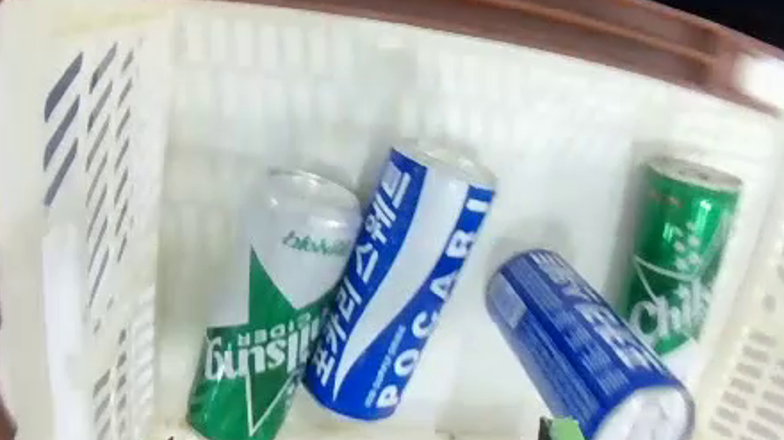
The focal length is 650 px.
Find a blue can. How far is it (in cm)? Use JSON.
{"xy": [396, 282], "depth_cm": 27.4}
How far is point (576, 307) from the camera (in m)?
0.271
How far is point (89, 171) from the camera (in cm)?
18.3
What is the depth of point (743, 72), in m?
0.096
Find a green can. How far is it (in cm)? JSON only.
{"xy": [268, 319], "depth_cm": 30.5}
